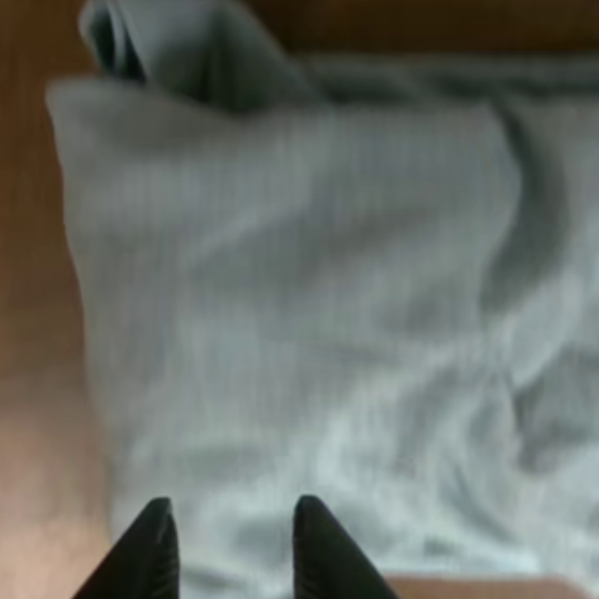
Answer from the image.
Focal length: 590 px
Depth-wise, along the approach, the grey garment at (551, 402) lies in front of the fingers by 5 cm.
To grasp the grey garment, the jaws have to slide right.
